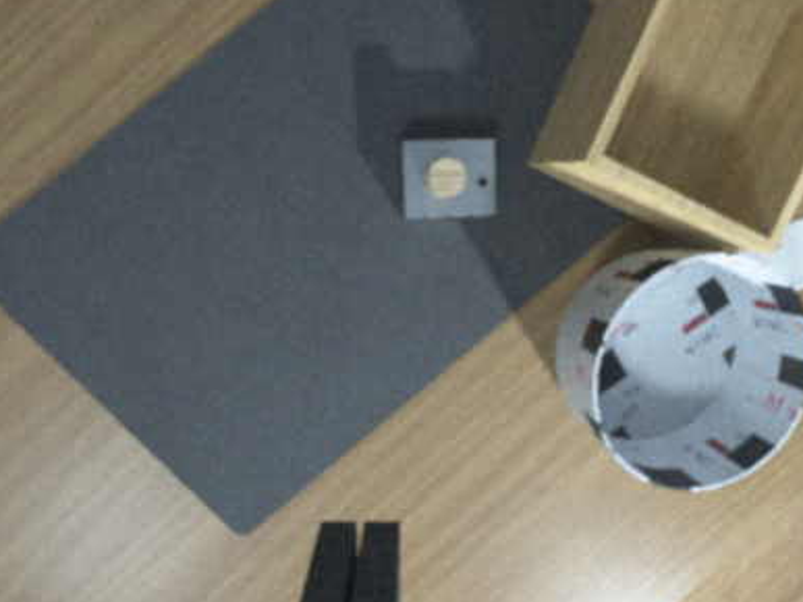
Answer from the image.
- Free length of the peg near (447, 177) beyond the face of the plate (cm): 1.3 centimeters
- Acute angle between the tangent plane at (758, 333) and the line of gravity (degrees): 5 deg
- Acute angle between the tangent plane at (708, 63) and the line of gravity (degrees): 90 deg
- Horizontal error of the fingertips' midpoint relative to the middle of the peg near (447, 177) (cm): 11.5 centimeters
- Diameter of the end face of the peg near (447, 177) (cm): 2.4 centimeters
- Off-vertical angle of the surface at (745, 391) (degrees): 5 deg
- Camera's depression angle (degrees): 76 deg
